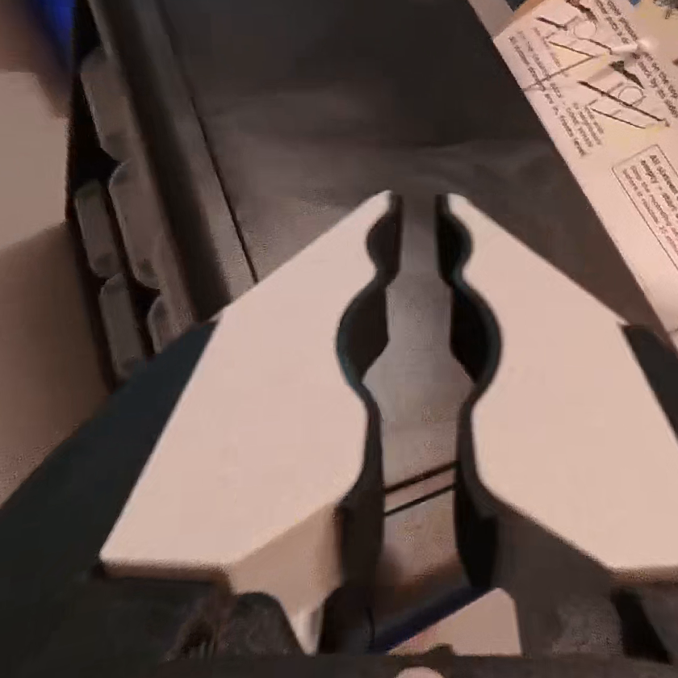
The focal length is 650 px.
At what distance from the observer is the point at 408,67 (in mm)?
243

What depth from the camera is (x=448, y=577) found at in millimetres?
164

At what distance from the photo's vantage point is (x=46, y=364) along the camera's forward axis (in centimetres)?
37.2

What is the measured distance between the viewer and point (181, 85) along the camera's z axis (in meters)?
0.200

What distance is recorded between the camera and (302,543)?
0.235 ft

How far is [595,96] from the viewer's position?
41.6cm

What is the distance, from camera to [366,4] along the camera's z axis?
25.1 cm

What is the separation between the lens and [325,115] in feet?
0.708
